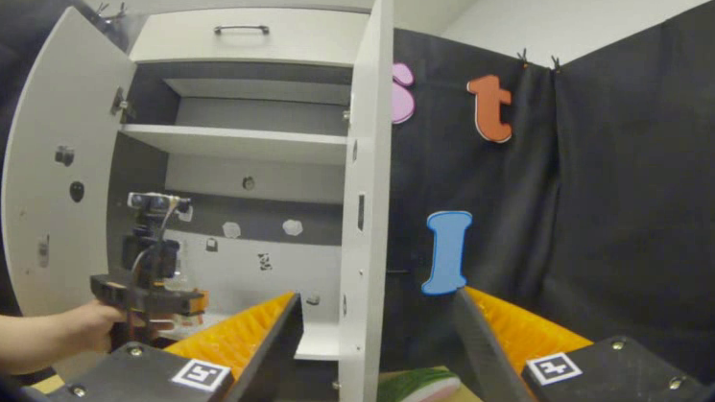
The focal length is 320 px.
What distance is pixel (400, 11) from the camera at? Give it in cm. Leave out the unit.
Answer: 220.9
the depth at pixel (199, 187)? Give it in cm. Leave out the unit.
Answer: 71.8
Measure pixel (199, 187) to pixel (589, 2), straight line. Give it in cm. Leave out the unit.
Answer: 185.4
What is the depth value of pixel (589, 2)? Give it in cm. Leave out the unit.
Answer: 85.4
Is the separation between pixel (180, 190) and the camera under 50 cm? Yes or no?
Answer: No
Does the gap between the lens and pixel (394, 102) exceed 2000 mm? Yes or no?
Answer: No
